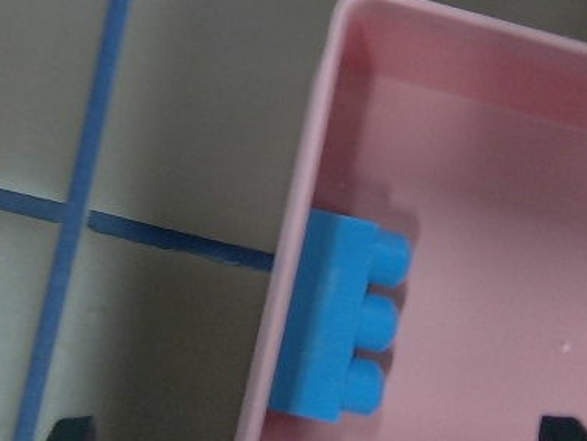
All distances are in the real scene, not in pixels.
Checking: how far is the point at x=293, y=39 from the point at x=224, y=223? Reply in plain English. I'd say 99 mm.
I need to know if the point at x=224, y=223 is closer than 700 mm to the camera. yes
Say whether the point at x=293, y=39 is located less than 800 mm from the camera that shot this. yes
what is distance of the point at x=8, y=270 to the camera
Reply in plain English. Roughly 352 mm.
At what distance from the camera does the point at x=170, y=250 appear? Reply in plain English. About 359 mm.
